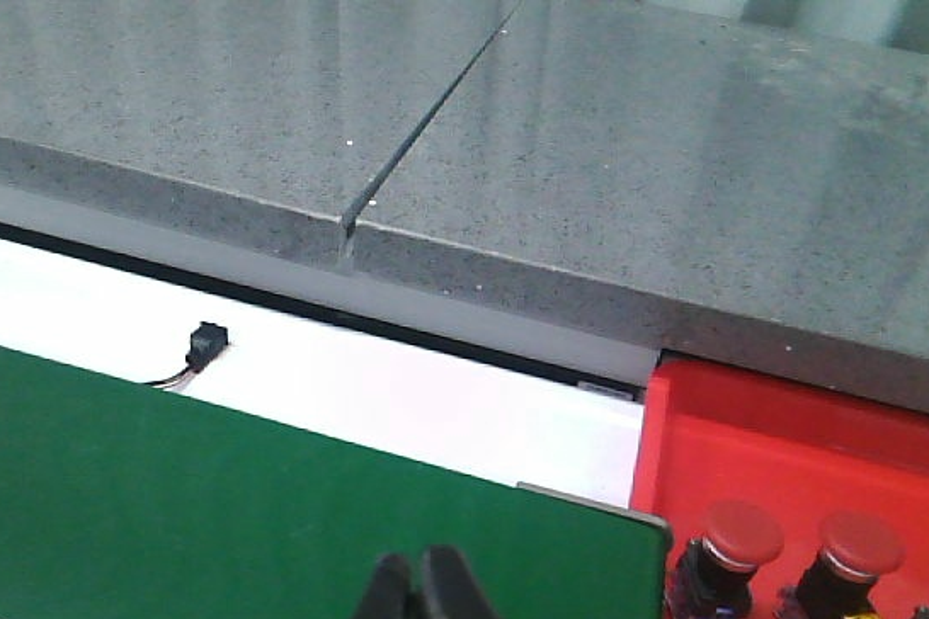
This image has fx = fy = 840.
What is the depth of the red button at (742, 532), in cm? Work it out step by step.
Real size ≈ 3.4 cm
Opposite edges: (722, 502), (763, 563)
Size in pixels = √((763 − 722)² + (563 − 502)²) = 73 px
Distance = focal length × real size ÷ size in pixels = 840 × 3.4 ÷ 73 = 39.1 cm
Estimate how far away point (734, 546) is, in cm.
39.5
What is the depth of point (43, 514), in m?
0.386
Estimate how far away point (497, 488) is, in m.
0.420
